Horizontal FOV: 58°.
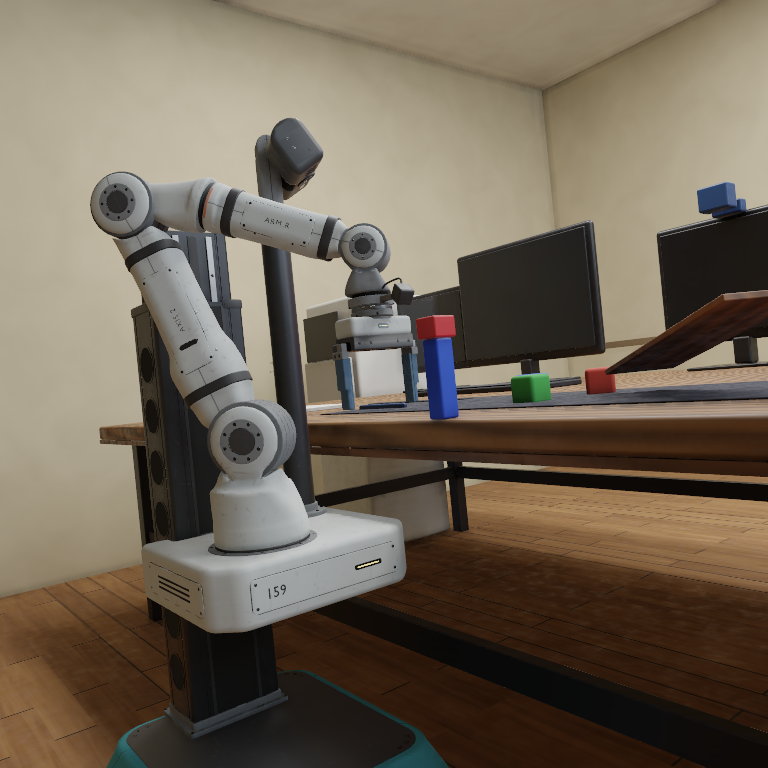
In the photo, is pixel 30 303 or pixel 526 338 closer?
pixel 526 338

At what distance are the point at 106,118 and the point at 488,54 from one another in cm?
280.5

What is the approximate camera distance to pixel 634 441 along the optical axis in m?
0.82

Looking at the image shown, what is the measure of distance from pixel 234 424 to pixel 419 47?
4.50 m

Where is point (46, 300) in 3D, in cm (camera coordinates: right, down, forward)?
(-164.1, -40.6, 334.1)

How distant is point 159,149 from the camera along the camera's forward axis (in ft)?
12.22

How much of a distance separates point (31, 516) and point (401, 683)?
7.262 feet

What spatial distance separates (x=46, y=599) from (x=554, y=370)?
13.222 ft

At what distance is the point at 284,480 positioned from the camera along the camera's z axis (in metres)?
1.06

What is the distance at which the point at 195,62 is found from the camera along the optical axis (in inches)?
152.70

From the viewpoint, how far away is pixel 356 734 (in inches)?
42.59

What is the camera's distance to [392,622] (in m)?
1.41

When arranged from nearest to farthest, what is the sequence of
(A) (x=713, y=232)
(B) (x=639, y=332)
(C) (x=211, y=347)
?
(C) (x=211, y=347) → (A) (x=713, y=232) → (B) (x=639, y=332)

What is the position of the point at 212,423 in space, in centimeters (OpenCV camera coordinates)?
(-25.3, 5.8, 101.4)

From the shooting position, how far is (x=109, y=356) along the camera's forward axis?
3.51m

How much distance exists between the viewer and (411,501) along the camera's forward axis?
3.47 meters

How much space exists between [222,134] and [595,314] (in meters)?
2.51

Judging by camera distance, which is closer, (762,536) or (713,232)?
(713,232)

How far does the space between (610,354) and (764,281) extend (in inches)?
129.29

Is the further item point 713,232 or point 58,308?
point 58,308

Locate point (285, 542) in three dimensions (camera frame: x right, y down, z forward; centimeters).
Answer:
(-14.3, 23.0, 99.7)

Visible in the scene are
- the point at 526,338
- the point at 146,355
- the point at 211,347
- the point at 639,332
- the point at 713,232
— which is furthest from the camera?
the point at 639,332

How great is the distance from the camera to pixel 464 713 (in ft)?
5.46
